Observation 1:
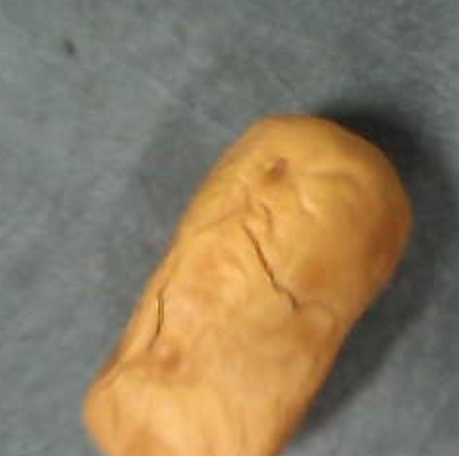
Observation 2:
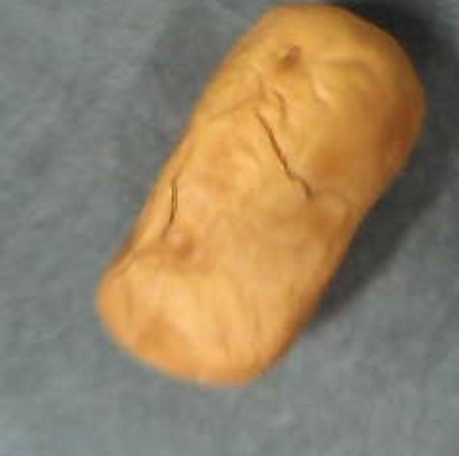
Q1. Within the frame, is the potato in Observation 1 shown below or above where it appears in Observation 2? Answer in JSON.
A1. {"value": "below"}

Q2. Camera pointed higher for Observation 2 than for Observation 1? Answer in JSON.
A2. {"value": "no"}

